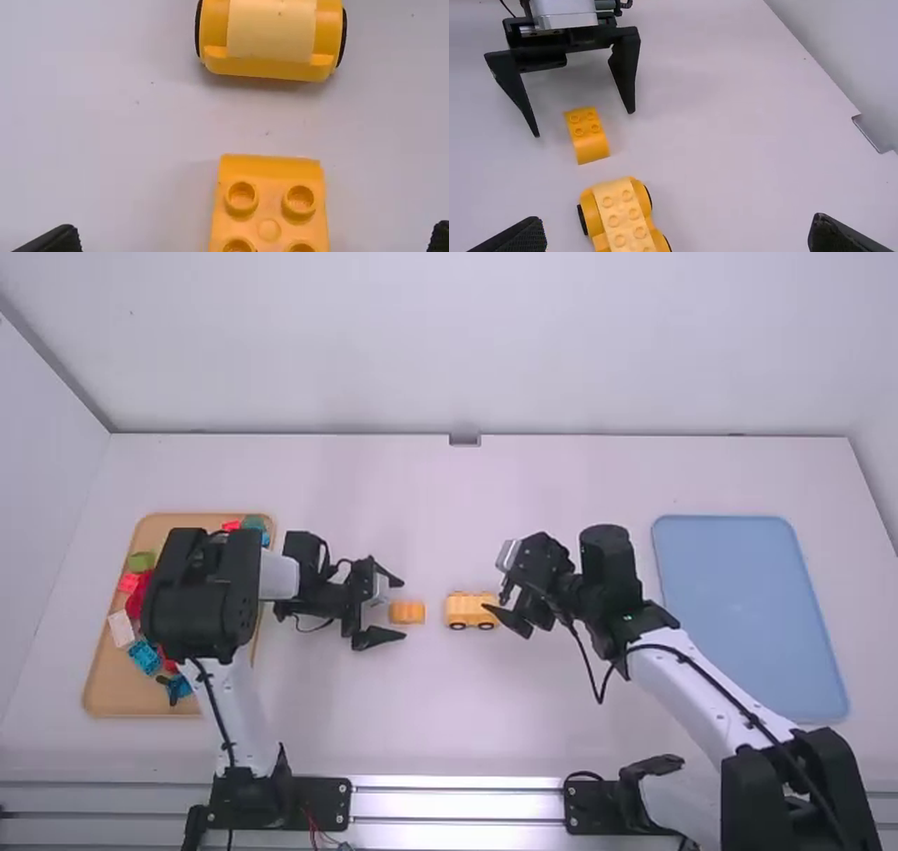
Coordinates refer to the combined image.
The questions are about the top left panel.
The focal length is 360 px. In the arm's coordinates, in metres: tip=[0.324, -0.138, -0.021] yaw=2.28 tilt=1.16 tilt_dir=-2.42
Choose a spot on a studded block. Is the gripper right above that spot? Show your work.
Studded block: at (268, 242)
Where the gripper would land: (256, 243)
Error right in the picture ≈ 0.003 m
Error up in the picture ≈ 0.000 m
Picture right, in the arm's axes = (cos(yaw), sin(yaw)) = (cos(2.28), sin(2.28)) = (-0.651, 0.759)
Picture up, in the arm's axes = (-sin(yaw), cos(yaw)) = (-0.759, -0.651)
Move = error right × picture right + error up × picture up = 0.003 × (-0.651, 0.759) + 0.000 × (-0.759, -0.651) = (-0.002, 0.002) m
Target = tip + move = (0.324, -0.138) + (-0.002, 0.002) = (0.322, -0.136) m
Length of the move = √((-0.002)² + 0.002²) = 0.003 m
Lined up (within 0.02 m)? 0.003 < 0.02, so yes
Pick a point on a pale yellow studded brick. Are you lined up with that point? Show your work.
Pale yellow studded brick: at (273, 1)
Where the gripper would land: (256, 243)
Error right in the picture ≈ 0.007 m
Error up in the picture ≈ 0.081 m
Picture right, in the arm's axes = (cos(yaw), sin(yaw)) = (cos(2.28), sin(2.28)) = (-0.651, 0.759)
Picture up, in the arm's axes = (-sin(yaw), cos(yaw)) = (-0.759, -0.651)
Move = error right × picture right + error up × picture up = 0.007 × (-0.651, 0.759) + 0.081 × (-0.759, -0.651) = (-0.066, -0.047) m
Target = tip + move = (0.324, -0.138) + (-0.066, -0.047) = (0.258, -0.185) m
Length of the move = √((-0.066)² + (-0.047)²) = 0.081 m
Lined up (within 0.02 m)? 0.081 ≥ 0.02, so no
